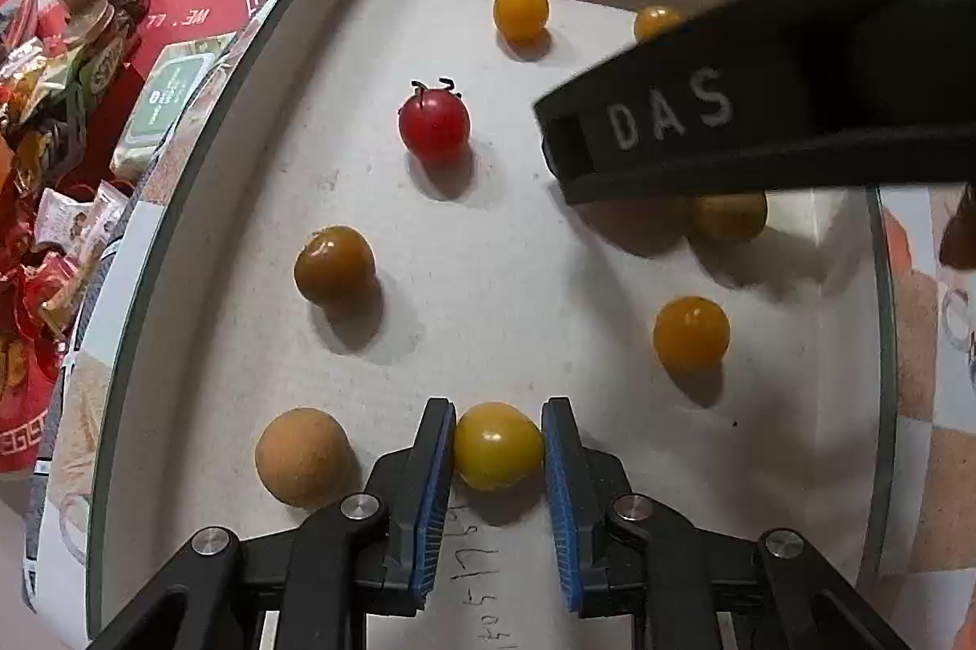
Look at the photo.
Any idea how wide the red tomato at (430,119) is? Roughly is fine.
Close to 21 mm.

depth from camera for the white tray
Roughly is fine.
The depth is 141 mm.

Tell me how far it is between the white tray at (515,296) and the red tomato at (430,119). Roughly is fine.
~57 mm

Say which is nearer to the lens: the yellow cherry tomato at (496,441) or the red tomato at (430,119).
The yellow cherry tomato is in front.

